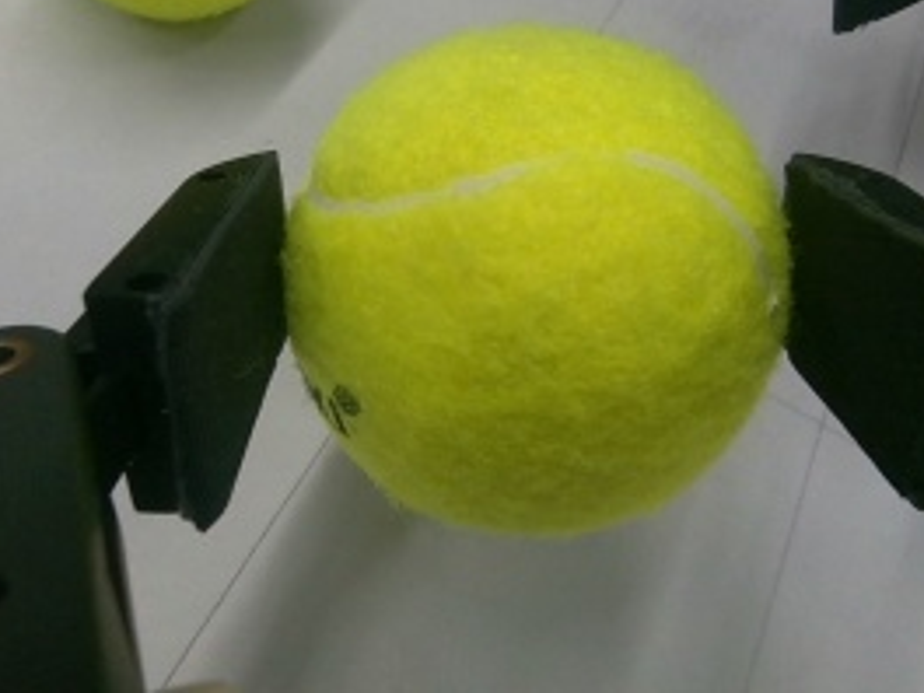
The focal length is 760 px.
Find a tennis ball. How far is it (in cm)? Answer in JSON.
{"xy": [537, 250], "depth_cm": 6.7}
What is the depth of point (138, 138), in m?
0.174
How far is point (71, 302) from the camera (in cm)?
15.2
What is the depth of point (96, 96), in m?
0.176
